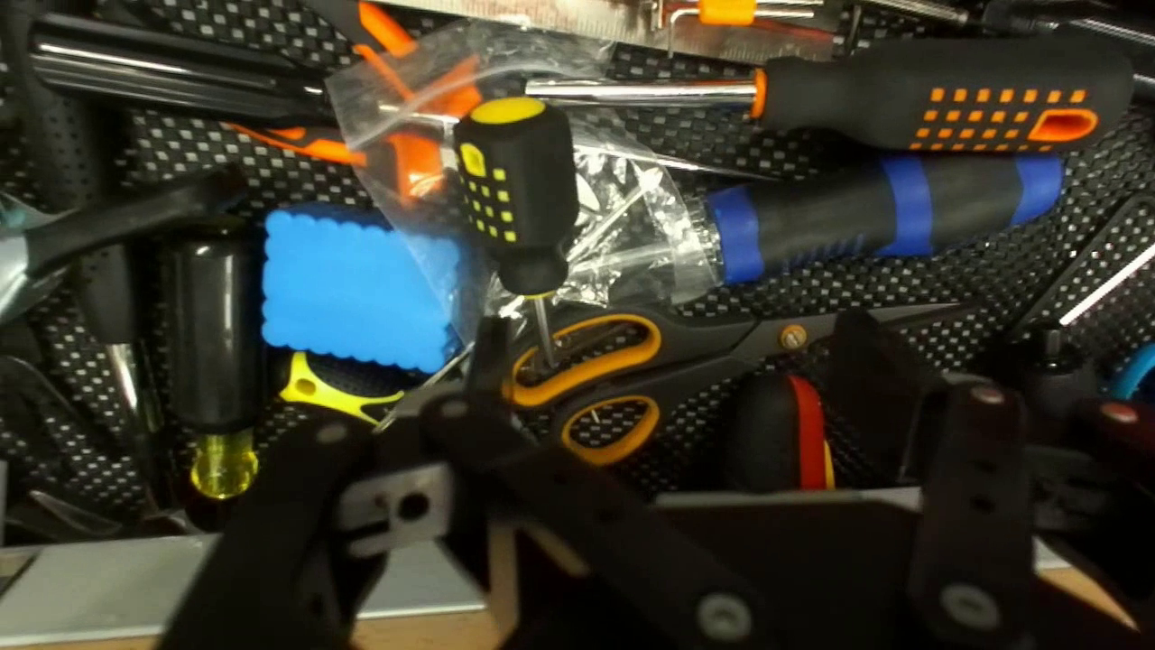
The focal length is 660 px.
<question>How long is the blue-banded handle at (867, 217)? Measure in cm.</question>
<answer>10.7 cm</answer>
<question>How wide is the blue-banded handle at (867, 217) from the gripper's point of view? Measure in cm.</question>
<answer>3.2 cm</answer>
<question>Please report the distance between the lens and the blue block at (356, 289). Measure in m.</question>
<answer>0.208 m</answer>
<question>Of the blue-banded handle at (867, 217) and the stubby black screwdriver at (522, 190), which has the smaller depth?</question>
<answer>The stubby black screwdriver</answer>
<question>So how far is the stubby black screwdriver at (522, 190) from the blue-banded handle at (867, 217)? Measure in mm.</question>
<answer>110 mm</answer>
